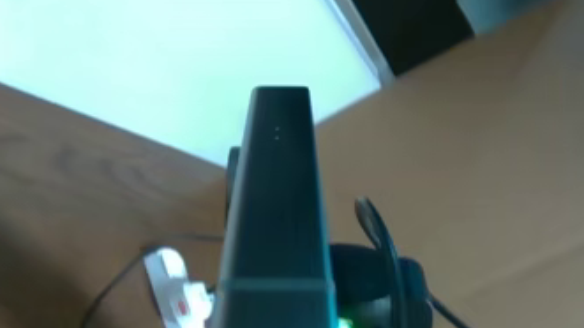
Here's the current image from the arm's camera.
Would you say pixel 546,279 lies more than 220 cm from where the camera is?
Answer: No.
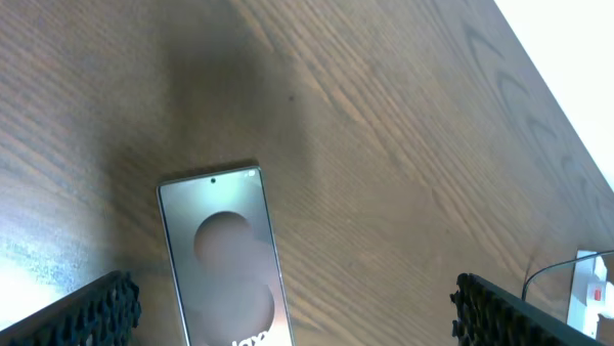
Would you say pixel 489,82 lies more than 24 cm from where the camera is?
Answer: Yes.
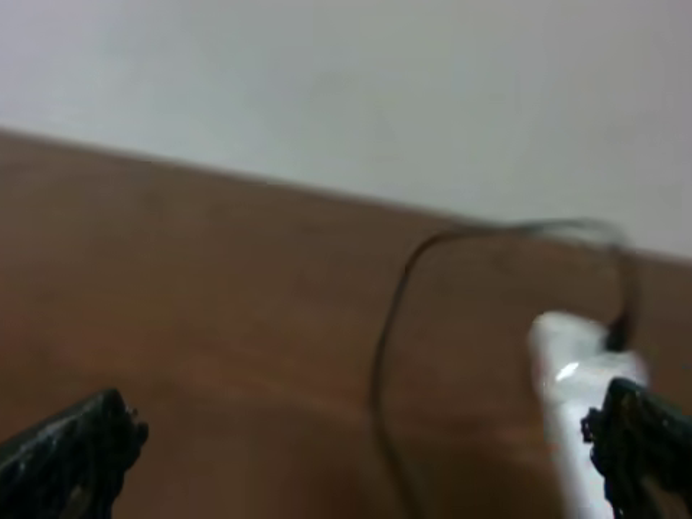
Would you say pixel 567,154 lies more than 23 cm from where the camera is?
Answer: Yes.
